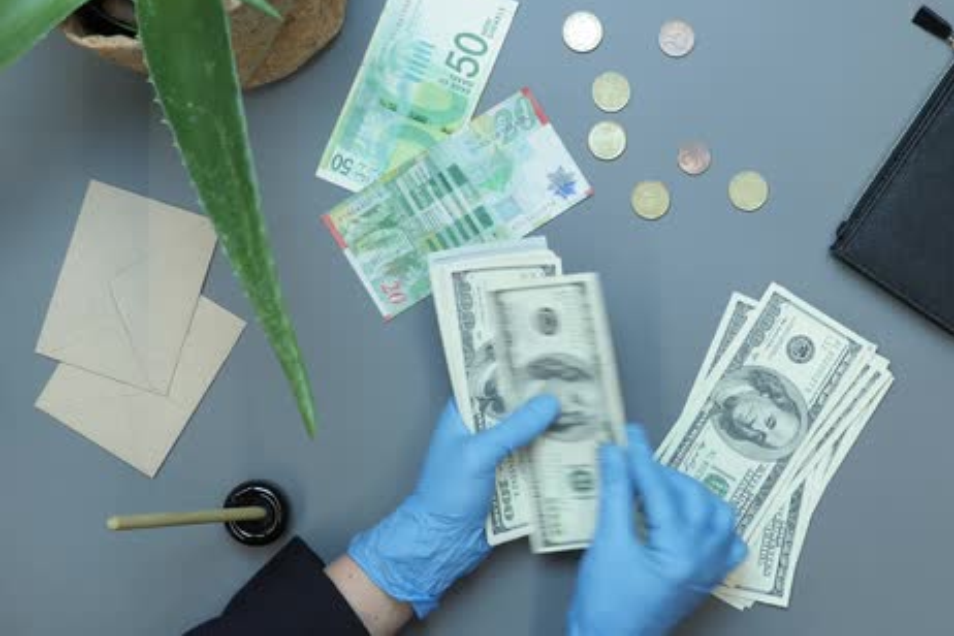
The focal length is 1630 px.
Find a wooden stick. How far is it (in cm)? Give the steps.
Location: (184, 519)
Edges: (106, 523), (265, 513)
Size in the image = √((265 − 106)² + (523 − 513)²) = 159 px
True size ≈ 7.7 cm
Depth = focal length × true size ÷ size in the image = 1630 × 7.7 ÷ 159 = 78.9 cm
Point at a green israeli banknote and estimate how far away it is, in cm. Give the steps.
Location: (457, 201)
Edges: (350, 261), (560, 139)
Size in the image = √((560 − 350)² + (261 − 139)²) = 243 px
True size ≈ 13.1 cm
Depth = focal length × true size ÷ size in the image = 1630 × 13.1 ÷ 243 = 87.9 cm
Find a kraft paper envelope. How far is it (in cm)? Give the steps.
Location: (129, 288)
Edges: (102, 374), (153, 201)
Size in the image = √((153 − 102)² + (374 − 201)²) = 180 px
True size ≈ 9.6 cm
Depth = focal length × true size ÷ size in the image = 1630 × 9.6 ÷ 180 = 86.9 cm
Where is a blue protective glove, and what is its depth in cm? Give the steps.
Location: (447, 509)
Edges: (387, 591), (539, 397)
Size in the image = √((539 − 387)² + (591 − 397)²) = 246 px
True size ≈ 12.8 cm
Depth = focal length × true size ÷ size in the image = 1630 × 12.8 ÷ 246 = 84.8 cm
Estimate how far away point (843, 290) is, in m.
0.889
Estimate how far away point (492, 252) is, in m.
0.871
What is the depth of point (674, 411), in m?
0.884
